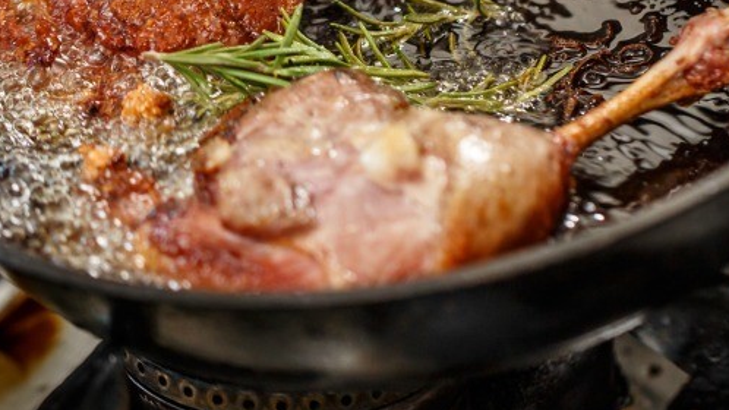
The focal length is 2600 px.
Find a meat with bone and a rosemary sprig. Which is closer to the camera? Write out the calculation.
Meat with bone: pixel (382, 176), depth ≈ 56.1 cm
Rosemary sprig: pixel (369, 54), depth ≈ 65.7 cm
Depths: 56.1 < 65.7
Answer: meat with bone
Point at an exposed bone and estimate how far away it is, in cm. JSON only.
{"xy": [674, 75], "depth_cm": 60.7}
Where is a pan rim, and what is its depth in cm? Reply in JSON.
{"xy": [510, 261], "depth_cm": 52.8}
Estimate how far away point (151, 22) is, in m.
0.646
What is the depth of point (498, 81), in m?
0.644
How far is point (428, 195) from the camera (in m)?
0.558
